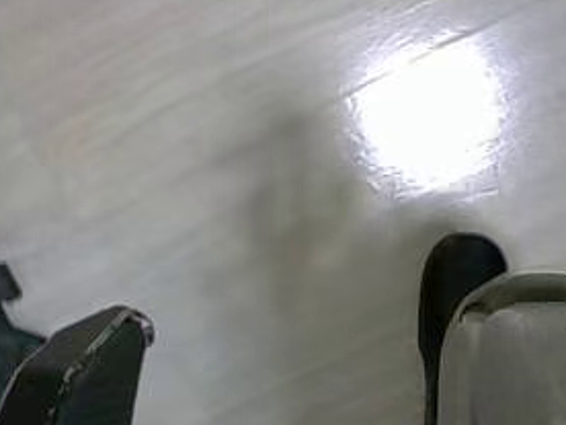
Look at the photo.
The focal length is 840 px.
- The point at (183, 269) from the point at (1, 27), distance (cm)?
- about 23.0 cm
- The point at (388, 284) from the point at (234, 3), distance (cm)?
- about 24.1 cm
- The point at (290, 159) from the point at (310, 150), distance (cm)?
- about 1.7 cm
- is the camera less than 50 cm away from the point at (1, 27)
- no
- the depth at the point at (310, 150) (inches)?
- about 25.0 in
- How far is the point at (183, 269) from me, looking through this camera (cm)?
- about 65.5 cm
